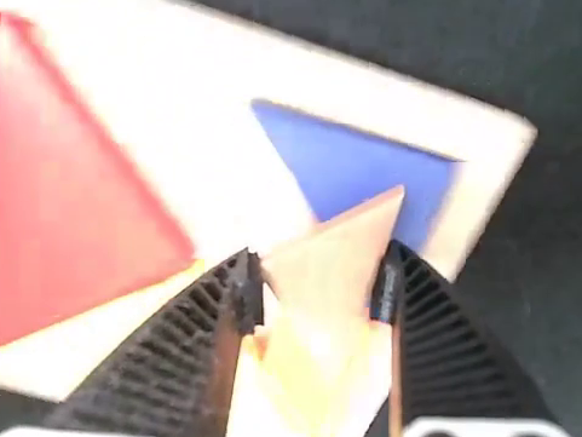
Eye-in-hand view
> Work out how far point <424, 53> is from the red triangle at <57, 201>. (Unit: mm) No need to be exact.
92 mm
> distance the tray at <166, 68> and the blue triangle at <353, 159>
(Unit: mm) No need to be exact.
45 mm
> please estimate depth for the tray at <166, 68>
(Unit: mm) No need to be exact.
118 mm
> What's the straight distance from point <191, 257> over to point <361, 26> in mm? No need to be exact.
69 mm
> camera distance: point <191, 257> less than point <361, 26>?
No
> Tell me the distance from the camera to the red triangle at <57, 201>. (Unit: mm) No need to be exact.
133 mm
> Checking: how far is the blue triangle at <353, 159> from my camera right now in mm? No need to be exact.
122 mm
